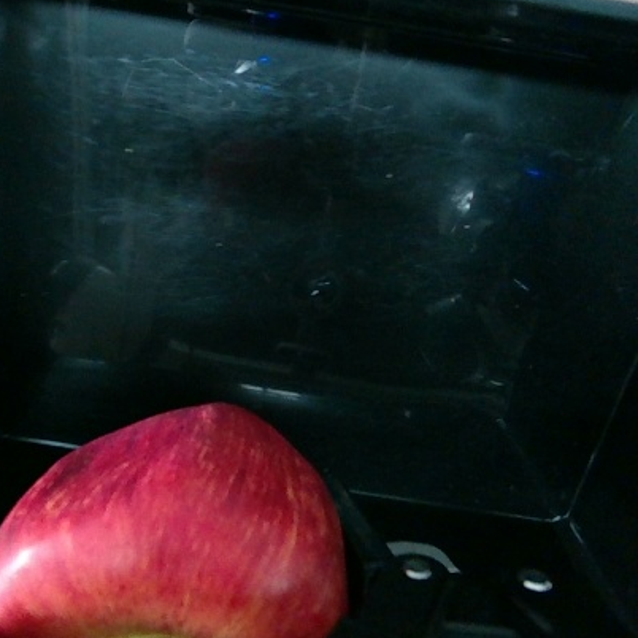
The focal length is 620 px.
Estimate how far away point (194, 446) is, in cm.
11.3
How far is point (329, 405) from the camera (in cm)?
29.4
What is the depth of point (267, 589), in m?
0.093
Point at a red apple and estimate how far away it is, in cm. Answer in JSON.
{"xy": [170, 527], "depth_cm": 9.5}
